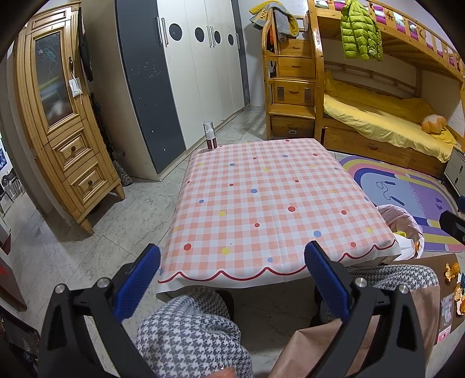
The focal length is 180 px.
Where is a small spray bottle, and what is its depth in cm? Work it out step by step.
Location: (212, 144)
Opposite edges: (207, 121), (213, 149)
Apparent size = √((213 − 207)² + (149 − 121)²) = 29 px
Physical size ≈ 9.6 cm
Distance from the camera = focal length × physical size ÷ apparent size = 180 × 9.6 ÷ 29 = 59.6 cm
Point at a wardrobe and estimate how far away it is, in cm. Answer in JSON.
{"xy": [180, 49], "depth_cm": 103.4}
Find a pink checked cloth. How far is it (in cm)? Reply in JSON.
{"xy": [250, 206], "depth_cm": 37.0}
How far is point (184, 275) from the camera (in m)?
0.267
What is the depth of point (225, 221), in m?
0.348
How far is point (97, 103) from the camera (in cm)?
95.0
